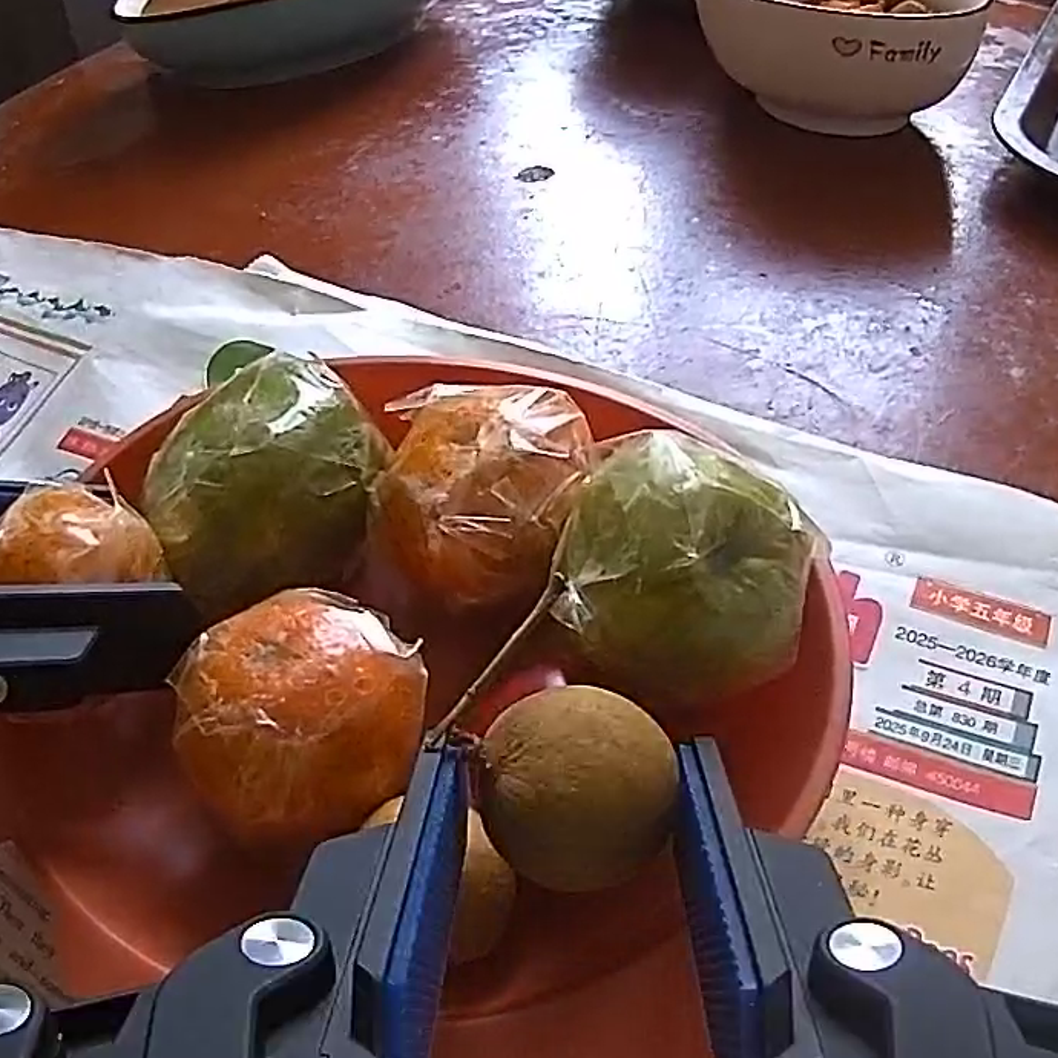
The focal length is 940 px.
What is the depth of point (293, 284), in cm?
25.5
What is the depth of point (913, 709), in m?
0.162
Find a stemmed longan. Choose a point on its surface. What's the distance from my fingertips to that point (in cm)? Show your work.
Where the fingertips would meet: at (573, 796), depth: about 12.9 cm
Stemmed longan: at (580, 790), depth: about 10.7 cm
Forward = object depth - fingertip depth = 10.7 - 12.9 = -2.2 cm
Right of the fingertips: about 0.1 cm
Down from the fingertips: about -0.7 cm
Straight-line distance = sqrt(forward^2 + right^2 + down^2) = sqrt((-2.2)^2 + 0.1^2 + (-0.7)^2) = 2.3 cm
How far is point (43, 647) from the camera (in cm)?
12.1
